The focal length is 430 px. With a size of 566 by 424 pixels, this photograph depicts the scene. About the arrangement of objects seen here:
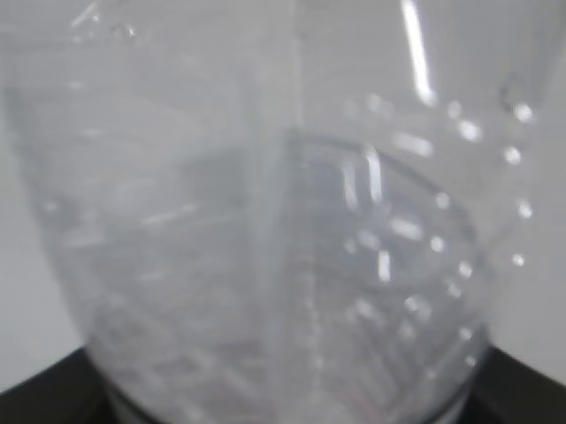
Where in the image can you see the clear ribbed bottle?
(265, 221)

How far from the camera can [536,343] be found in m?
0.28

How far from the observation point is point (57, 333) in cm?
36.3

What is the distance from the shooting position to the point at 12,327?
1.022 ft

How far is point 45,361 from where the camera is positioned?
34.6 cm

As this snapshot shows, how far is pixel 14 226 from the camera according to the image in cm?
32.0

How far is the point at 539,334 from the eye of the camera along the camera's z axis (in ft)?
0.90
